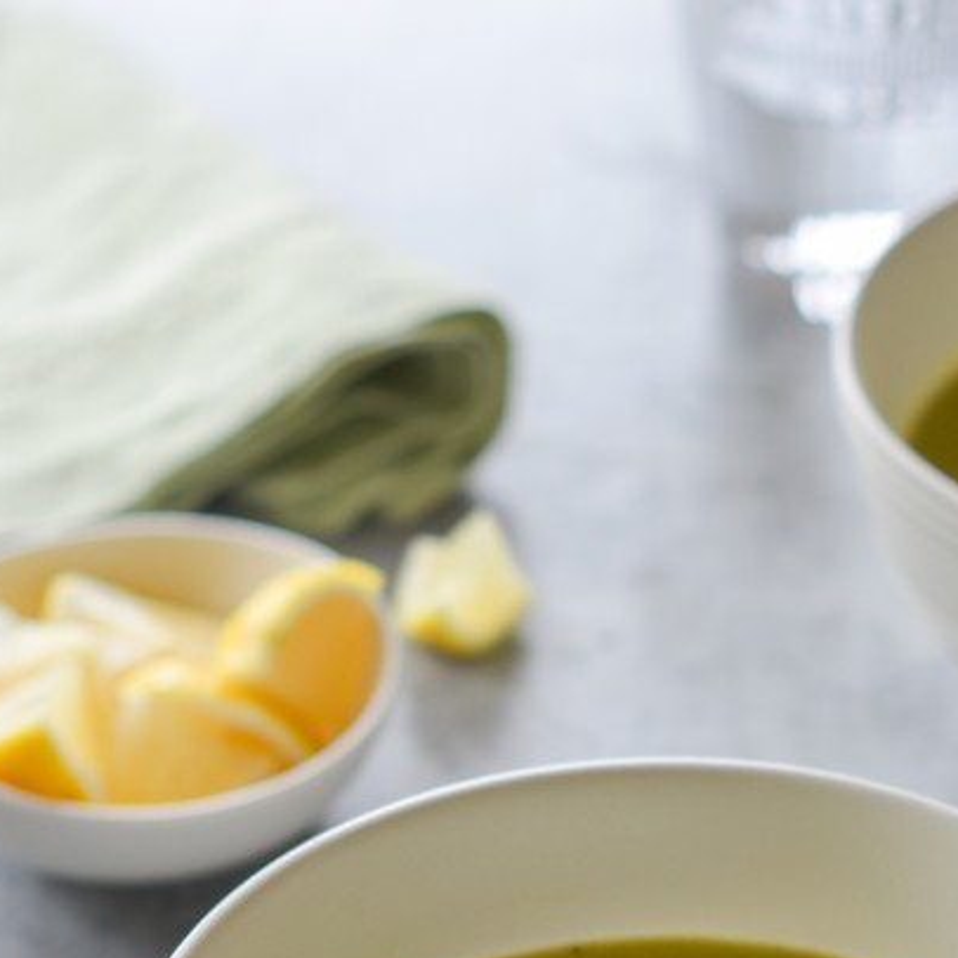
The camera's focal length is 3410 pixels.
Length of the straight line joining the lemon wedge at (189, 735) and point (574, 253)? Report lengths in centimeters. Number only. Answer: 30.3
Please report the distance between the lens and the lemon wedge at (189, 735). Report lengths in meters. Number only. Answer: 0.667
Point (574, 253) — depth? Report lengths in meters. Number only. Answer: 0.925
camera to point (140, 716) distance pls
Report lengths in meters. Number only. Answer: 0.661
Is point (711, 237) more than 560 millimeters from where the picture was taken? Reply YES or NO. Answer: YES
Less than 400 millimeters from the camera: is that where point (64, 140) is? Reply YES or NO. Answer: NO
